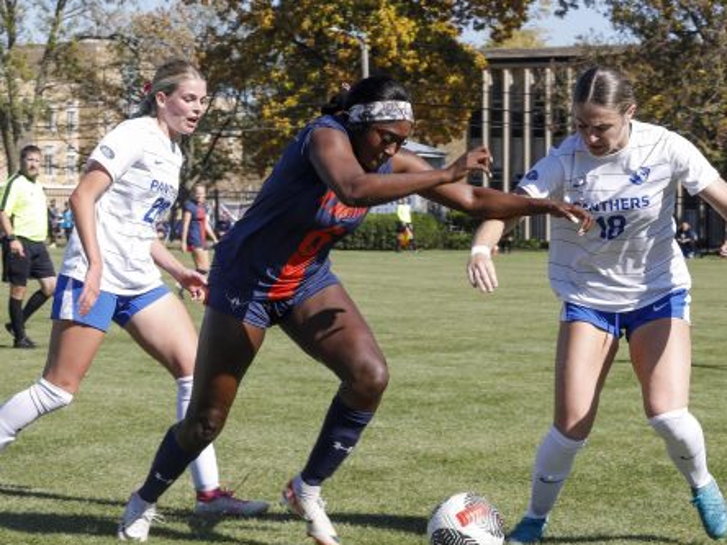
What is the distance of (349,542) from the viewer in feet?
21.4

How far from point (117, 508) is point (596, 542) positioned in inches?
98.4

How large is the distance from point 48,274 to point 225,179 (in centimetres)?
5618

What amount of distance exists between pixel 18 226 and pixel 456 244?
38.9 metres

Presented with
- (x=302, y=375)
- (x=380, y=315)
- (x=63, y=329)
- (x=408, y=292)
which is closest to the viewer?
(x=63, y=329)

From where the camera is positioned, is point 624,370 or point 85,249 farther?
point 624,370

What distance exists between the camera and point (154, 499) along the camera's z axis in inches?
256

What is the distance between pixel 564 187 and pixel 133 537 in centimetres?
254

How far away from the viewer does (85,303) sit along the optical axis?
6647mm

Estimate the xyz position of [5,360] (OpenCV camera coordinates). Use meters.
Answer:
(-3.70, 0.92, 14.64)

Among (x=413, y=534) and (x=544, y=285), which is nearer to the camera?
(x=413, y=534)

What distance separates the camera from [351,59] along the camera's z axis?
152 ft

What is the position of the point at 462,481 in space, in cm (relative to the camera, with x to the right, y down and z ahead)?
(57, 120, 807)

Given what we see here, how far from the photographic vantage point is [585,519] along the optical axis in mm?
7028

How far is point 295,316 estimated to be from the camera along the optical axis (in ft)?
20.4

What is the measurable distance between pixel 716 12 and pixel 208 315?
47.2m

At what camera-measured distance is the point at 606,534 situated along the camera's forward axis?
6.68m

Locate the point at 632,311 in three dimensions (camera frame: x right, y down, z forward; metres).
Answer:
(1.22, 0.18, 6.39)

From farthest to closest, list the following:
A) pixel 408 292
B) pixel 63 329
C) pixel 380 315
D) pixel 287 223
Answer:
pixel 408 292 → pixel 380 315 → pixel 63 329 → pixel 287 223

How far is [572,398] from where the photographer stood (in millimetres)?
6289

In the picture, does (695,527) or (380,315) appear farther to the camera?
(380,315)

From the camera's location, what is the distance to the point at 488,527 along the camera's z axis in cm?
607

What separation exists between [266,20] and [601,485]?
3903 centimetres
